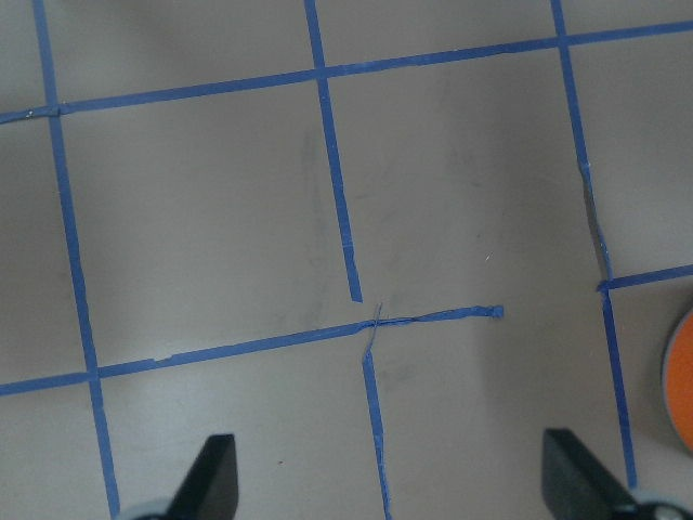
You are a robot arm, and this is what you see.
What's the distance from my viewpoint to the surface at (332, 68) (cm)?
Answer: 47.1 cm
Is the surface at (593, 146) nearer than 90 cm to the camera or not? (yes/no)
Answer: yes
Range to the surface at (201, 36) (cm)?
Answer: 46.2 cm
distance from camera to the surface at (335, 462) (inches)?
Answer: 18.3 in
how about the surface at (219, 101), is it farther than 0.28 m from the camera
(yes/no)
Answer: yes
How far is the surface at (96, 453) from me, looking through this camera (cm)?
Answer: 44.8 cm
